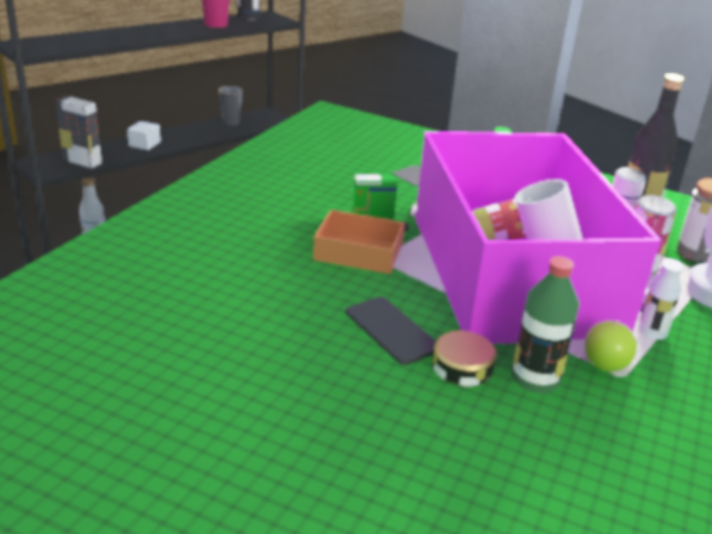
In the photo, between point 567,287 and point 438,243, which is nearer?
point 567,287

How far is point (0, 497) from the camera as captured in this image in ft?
2.824

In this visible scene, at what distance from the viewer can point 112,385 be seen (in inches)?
39.92

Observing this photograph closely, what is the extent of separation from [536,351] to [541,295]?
0.079 metres

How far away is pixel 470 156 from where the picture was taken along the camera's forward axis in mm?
1378

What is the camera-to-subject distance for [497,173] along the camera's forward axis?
1404mm

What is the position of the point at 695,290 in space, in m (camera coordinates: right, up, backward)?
(0.560, -0.040, -1.245)

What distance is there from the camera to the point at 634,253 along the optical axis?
1073mm

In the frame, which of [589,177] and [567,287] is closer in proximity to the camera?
[567,287]

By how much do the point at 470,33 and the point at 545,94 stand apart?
0.354m

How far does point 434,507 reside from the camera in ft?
2.850

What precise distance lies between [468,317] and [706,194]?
1.707 feet

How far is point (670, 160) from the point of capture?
1.348 meters

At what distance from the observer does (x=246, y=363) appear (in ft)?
3.486

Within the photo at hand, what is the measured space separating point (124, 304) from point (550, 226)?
62.7 centimetres

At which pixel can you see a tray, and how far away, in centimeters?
(361, 234), 135.8 centimeters

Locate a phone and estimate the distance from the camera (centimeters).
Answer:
[392, 329], 113.0 centimeters

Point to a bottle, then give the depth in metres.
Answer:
(546, 329), 0.986 metres

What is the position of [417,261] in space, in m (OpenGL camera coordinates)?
(0.105, 0.009, -1.305)

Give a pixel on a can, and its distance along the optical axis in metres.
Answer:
(463, 358), 1.038 metres
